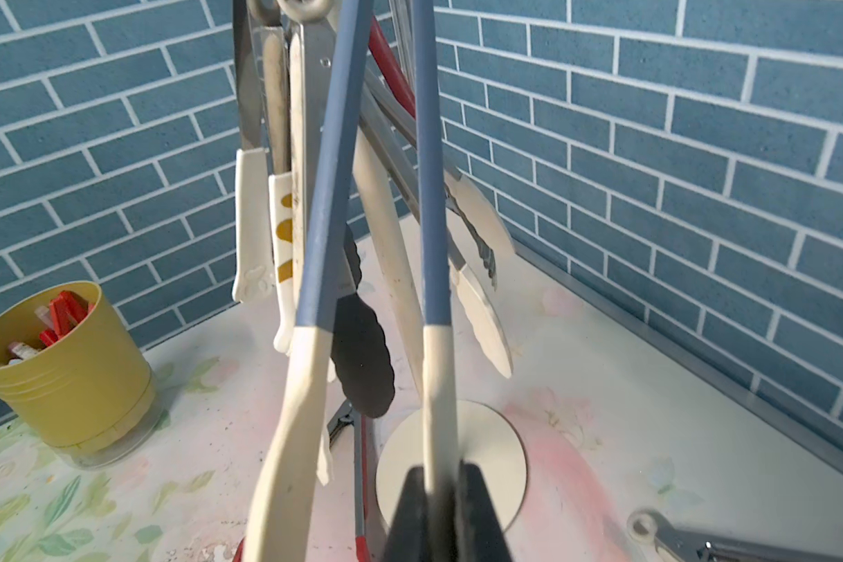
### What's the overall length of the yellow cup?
About 186 millimeters.

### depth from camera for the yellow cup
464 millimeters, roughly.

